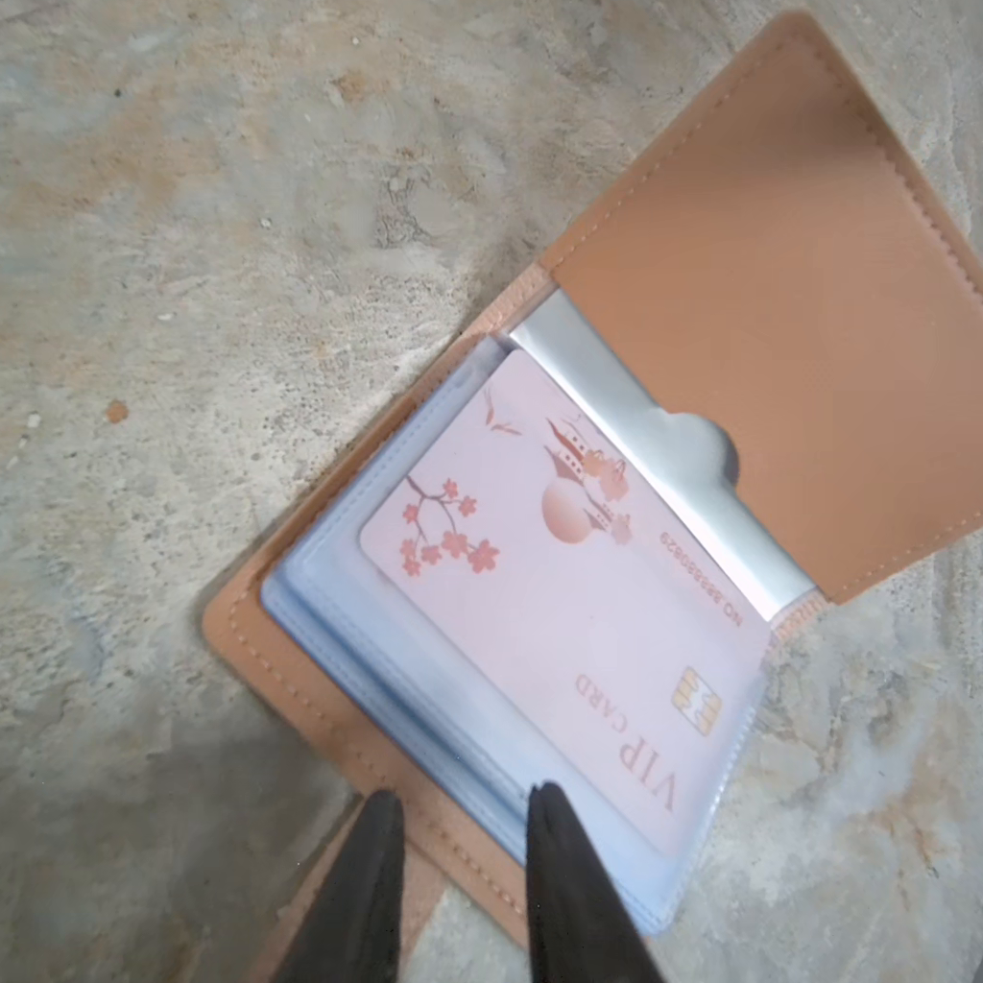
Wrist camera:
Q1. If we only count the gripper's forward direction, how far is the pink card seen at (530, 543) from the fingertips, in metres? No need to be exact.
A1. 0.04 m more.

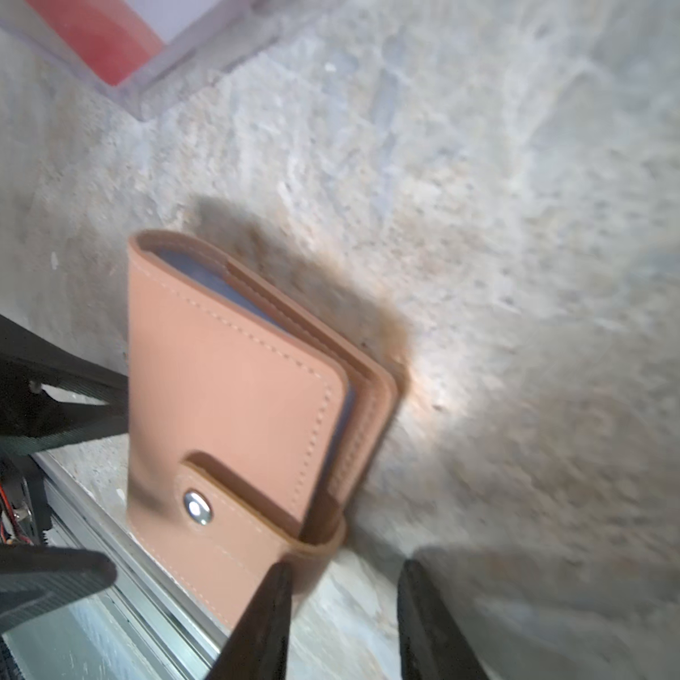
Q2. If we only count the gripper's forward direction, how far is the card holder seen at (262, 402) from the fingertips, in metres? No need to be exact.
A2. 0.01 m more.

